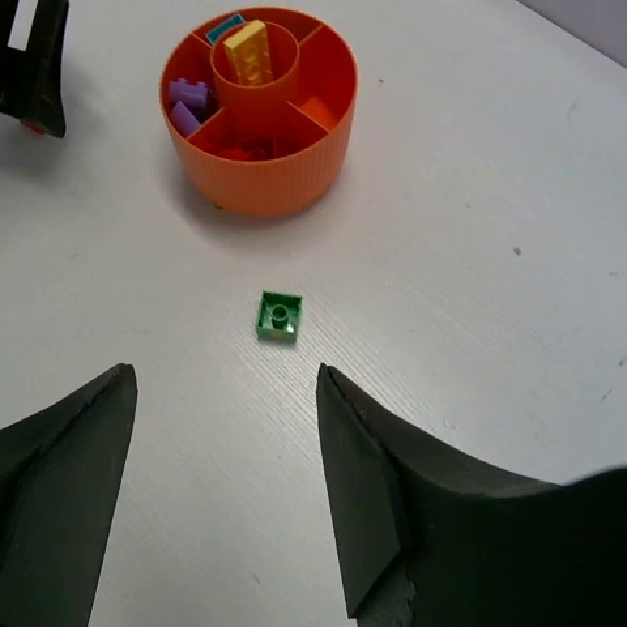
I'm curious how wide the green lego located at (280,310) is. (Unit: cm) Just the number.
3.2
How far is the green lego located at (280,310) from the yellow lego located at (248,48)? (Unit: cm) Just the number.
19.3
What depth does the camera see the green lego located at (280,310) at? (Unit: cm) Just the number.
39.9
